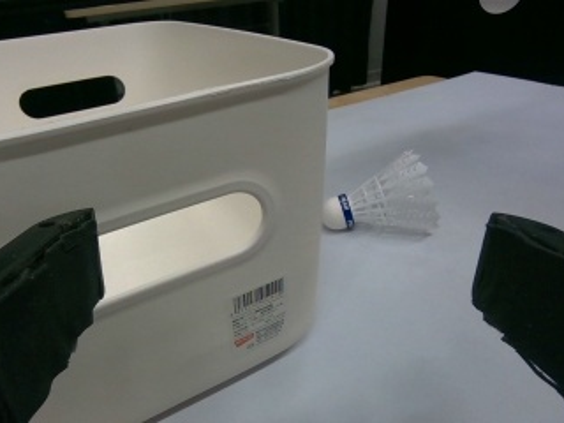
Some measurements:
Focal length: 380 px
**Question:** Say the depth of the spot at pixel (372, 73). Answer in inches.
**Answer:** about 82.9 inches

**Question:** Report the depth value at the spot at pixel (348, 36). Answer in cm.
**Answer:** about 193.0 centimetres

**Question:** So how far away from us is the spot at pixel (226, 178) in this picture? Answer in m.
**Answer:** about 0.132 metres

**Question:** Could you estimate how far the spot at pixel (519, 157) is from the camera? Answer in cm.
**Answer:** about 40.1 centimetres

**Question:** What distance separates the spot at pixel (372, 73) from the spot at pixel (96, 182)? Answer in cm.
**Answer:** about 219.8 centimetres

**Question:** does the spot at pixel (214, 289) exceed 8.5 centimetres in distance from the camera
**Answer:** yes

